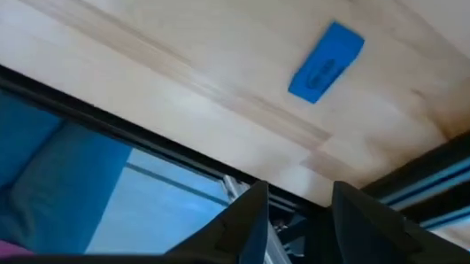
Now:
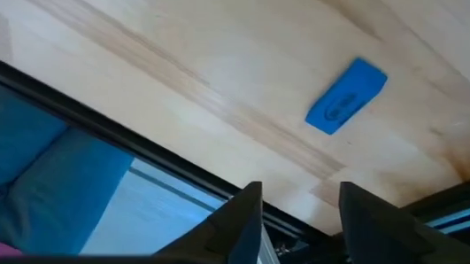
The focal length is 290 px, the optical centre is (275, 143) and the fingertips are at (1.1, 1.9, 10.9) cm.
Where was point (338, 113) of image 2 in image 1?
[319, 81]
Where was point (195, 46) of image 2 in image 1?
[172, 24]
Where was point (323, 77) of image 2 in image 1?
[302, 46]
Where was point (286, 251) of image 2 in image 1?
[284, 227]
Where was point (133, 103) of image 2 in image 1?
[122, 90]
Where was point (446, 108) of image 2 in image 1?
[425, 68]
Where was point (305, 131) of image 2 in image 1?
[290, 103]
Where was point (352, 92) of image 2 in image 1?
[331, 58]
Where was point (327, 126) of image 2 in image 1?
[309, 95]
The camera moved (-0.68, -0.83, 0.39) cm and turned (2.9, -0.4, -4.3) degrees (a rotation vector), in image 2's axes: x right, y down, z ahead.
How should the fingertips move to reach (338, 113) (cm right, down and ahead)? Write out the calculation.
Same point in image 1: (319, 81)
Lens distortion: small
With the camera's turn undone = (319, 81) rotated by (-2.9, 0.4, 4.3) degrees = (325, 100)
Parallax in x = 325 − 338 = -13 px
Pixels from centre = 325 − 275 = 50 px
Depth = (focal length × move right − pixels from centre × move ahead) / parallax = (290 × (-0.68) − 50 × 0.39) / (-13) = (-197.2 − 19.5) / (-13) = -216.7 / (-13) = 16.7 cm
Right of the camera = (x − centre x) × depth / focal length = (338 − 275) × 16.7 / 290 = 3.6 cm
Down from the camera = (y − centre y) × depth / focal length = (113 − 143) × 16.7 / 290 = -1.7 cm
From the fingertips = (right, down, depth) − fingertips = (3.6, -1.7, 16.7) − (1.1, 1.9, 10.9) = (2.5, -3.6, 5.8) cm
Would closing now pinch that exact spot? no
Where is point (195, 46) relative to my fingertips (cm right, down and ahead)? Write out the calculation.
Same point in image 1: (172, 24)
Lens distortion: small
With the camera's turn undone = (172, 24) rotated by (-2.9, 0.4, 4.3) degrees = (185, 34)
Parallax in y = 34 − 46 = -12 px
Pixels from centre = 34 − 143 = -109 px
Depth = (focal length × move down − pixels from centre × move ahead) / parallax = (290 × (-0.83) − (-109) × 0.39) / (-12) = (-240.7 − (-42.51)) / (-12) = -198.19 / (-12) = 16.5 cm
Right of the camera = (x − centre x) × depth / focal length = (195 − 275) × 16.5 / 290 = -4.6 cm
Down from the camera = (y − centre y) × depth / focal length = (46 − 143) × 16.5 / 290 = -5.5 cm
From the fingertips = (right, down, depth) − fingertips = (-4.6, -5.5, 16.5) − (1.1, 1.9, 10.9) = (-5.7, -7.4, 5.6) cm
Would closing now pinch that exact spot? no
